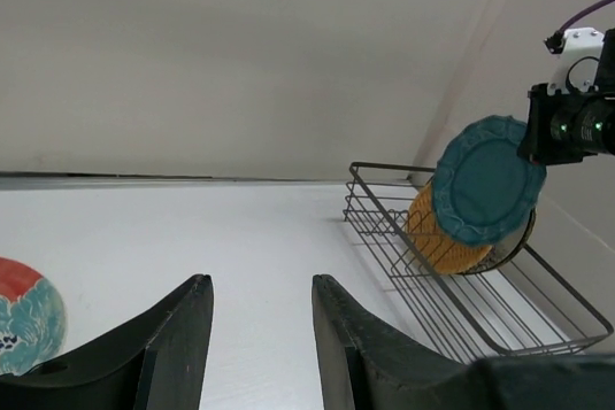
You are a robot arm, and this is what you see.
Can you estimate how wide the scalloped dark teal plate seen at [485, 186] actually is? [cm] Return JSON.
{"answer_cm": 15.6}

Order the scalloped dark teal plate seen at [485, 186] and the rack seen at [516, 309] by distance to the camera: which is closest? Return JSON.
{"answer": "scalloped dark teal plate"}

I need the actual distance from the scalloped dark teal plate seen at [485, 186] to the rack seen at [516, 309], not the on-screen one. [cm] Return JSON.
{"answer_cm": 26.2}

